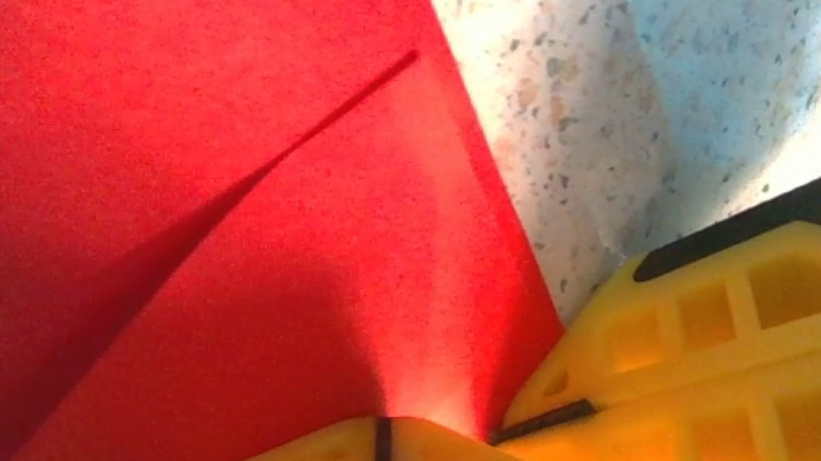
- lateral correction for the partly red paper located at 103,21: left
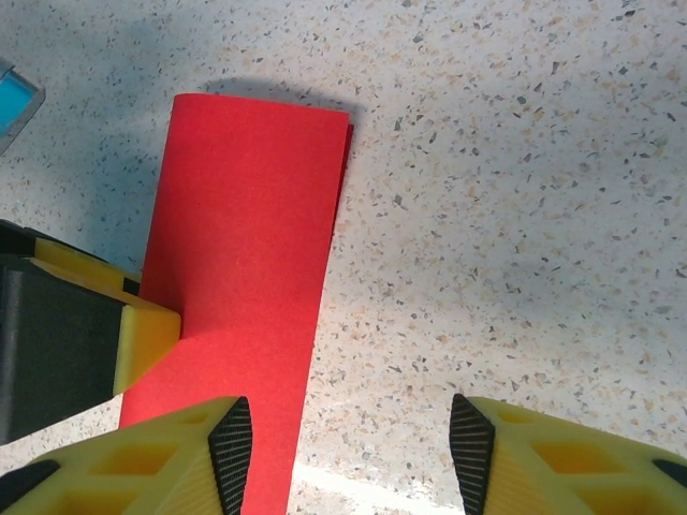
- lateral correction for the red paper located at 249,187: left
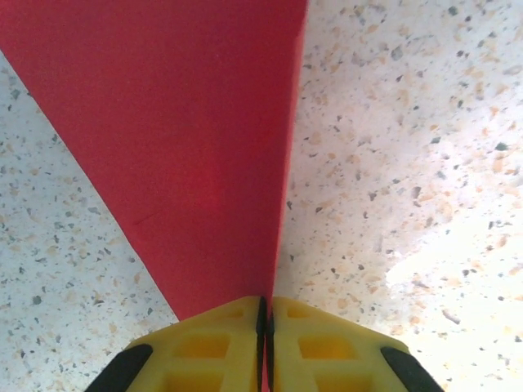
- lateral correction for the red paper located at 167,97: left
